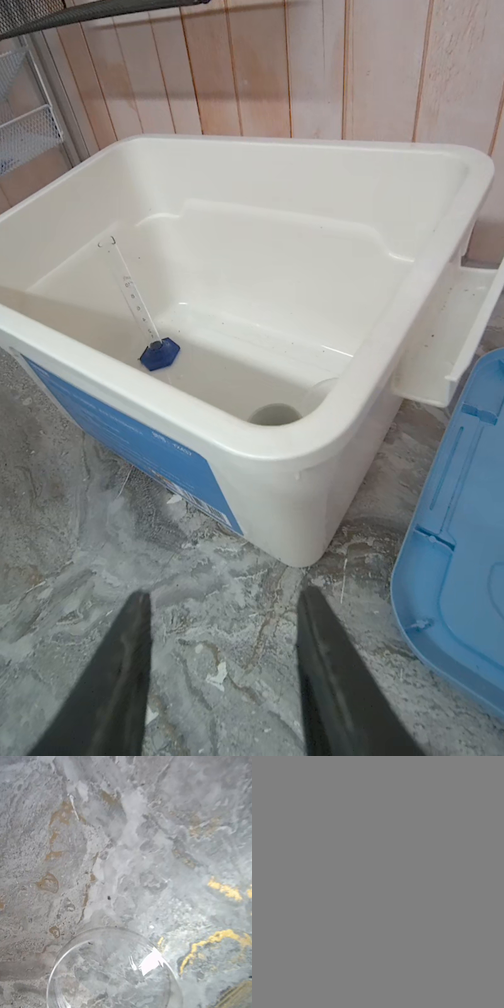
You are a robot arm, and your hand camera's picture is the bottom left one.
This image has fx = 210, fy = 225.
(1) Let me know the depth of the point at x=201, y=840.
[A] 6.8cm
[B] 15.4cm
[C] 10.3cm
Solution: [B]
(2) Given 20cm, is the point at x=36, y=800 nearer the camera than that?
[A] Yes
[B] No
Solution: [A]
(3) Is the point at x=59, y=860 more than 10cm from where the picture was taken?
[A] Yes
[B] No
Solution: [A]
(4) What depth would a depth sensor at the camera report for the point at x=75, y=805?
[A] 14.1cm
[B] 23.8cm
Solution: [A]
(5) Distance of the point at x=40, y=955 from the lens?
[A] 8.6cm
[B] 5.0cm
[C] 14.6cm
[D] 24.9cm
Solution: [C]
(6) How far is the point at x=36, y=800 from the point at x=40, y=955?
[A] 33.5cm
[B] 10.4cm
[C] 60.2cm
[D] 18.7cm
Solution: [B]
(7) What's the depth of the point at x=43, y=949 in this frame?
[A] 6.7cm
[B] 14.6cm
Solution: [B]
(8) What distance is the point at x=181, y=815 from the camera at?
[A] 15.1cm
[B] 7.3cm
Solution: [A]
